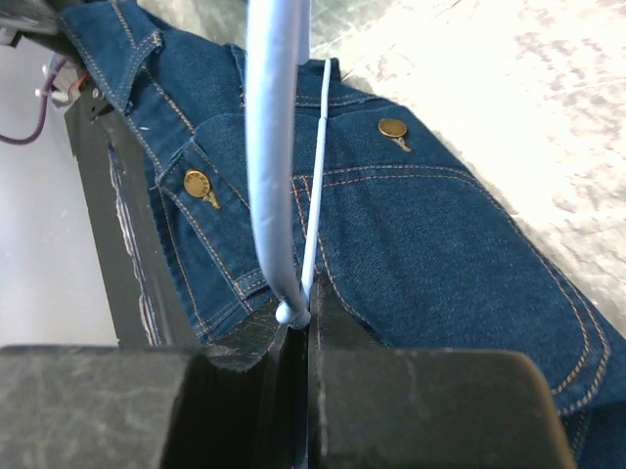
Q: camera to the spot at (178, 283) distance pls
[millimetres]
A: Approximately 343 millimetres
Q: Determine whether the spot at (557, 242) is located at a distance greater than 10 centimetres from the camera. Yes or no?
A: Yes
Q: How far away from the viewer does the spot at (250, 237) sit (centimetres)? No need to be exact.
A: Approximately 22 centimetres
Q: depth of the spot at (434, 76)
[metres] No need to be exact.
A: Approximately 0.26 metres
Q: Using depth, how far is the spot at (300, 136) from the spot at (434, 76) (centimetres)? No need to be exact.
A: Approximately 12 centimetres
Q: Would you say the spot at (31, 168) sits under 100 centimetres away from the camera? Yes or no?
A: Yes
